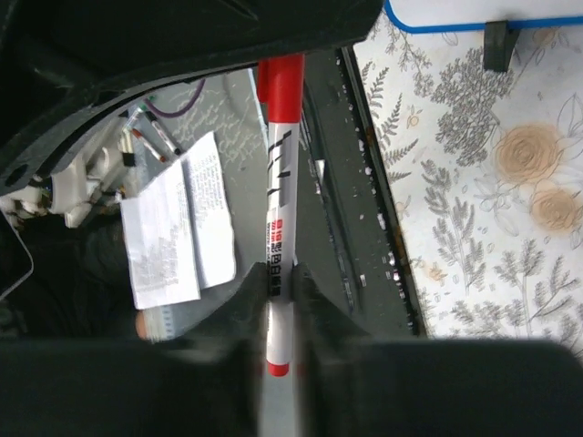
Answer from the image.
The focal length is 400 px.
* **distance from fingertips to the whiteboard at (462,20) (inches):** 9.2
* **distance from fingertips to the marker at (280,75) (inches):** 2.8
